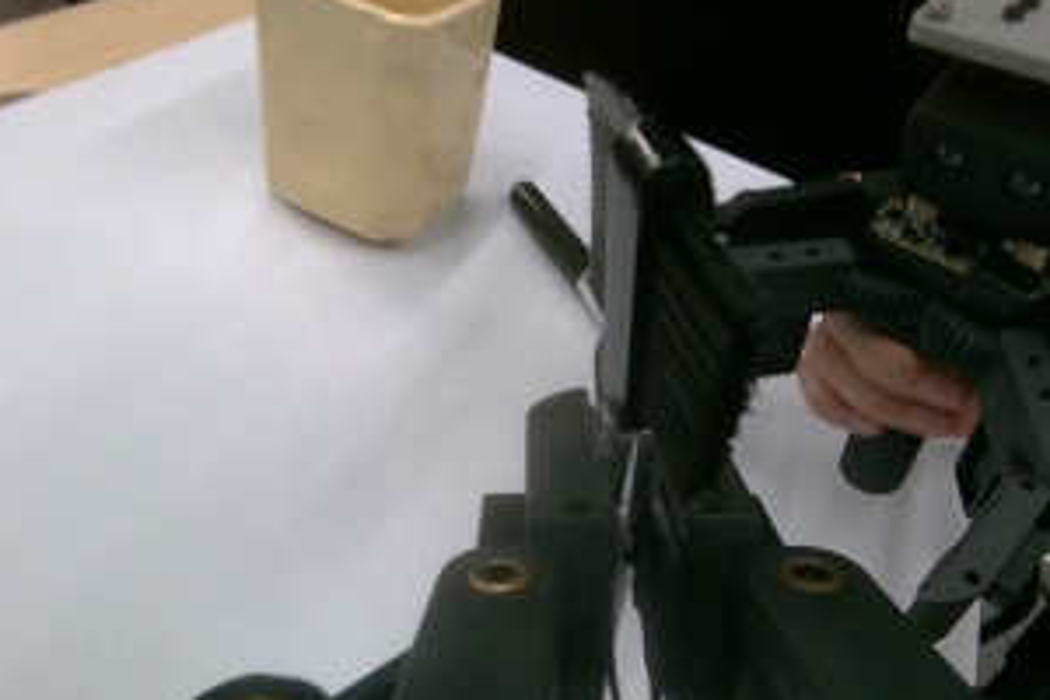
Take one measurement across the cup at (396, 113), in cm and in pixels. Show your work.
Physical size ≈ 9.2 cm
Edges: (264, 113), (477, 113)
Size in the image = 477 - 264 = 213 px
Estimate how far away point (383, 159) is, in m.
0.318
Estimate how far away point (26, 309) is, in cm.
28.6
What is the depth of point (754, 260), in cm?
21.0
